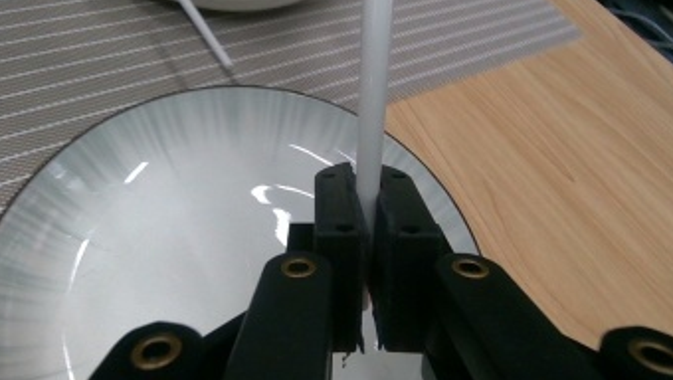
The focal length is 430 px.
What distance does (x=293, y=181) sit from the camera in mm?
202

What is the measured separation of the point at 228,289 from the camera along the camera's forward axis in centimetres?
17.5

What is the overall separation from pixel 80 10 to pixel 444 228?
0.791 ft

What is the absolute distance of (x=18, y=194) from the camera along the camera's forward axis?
0.470ft

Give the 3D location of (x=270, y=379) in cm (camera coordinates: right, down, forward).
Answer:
(-0.8, 2.2, 5.0)

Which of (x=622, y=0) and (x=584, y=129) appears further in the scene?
(x=622, y=0)

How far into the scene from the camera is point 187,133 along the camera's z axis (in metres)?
0.19

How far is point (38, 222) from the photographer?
0.15m

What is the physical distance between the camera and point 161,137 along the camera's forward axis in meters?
0.18

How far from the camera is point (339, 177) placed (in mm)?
104

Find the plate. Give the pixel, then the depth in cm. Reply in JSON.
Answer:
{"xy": [143, 242], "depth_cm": 17.3}

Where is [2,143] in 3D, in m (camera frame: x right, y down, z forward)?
(-0.156, -0.022, 0.193)

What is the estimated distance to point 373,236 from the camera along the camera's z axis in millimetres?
94

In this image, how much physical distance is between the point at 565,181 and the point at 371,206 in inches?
8.53

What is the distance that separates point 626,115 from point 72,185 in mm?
349

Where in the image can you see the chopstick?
(377,42)

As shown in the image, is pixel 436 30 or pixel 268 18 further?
pixel 436 30

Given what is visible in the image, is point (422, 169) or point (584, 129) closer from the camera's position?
point (422, 169)

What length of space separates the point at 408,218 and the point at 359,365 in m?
0.11
